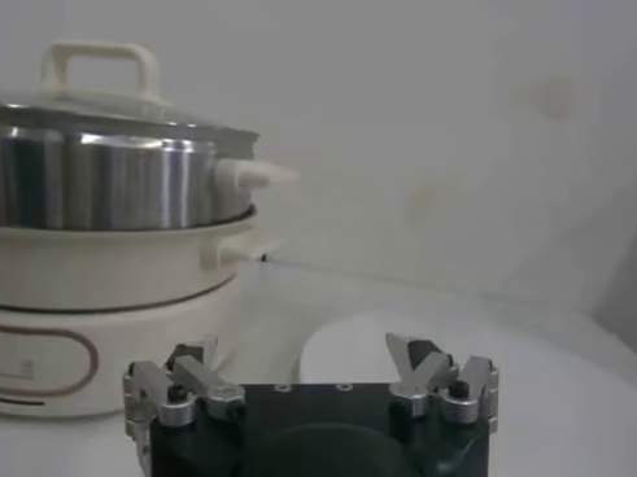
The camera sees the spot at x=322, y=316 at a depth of 55.7 centimeters.
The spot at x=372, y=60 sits 65.6 centimeters from the camera.
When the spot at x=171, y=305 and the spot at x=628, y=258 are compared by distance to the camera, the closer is the spot at x=171, y=305.
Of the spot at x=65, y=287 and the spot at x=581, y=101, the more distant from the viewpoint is the spot at x=581, y=101.
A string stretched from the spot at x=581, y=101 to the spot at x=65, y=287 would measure 69.6 centimeters.
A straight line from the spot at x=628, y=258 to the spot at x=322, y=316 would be 48.2 centimeters long.
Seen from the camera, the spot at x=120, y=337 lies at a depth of 28.6 centimeters.
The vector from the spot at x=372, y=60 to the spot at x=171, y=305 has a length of 50.8 centimeters.
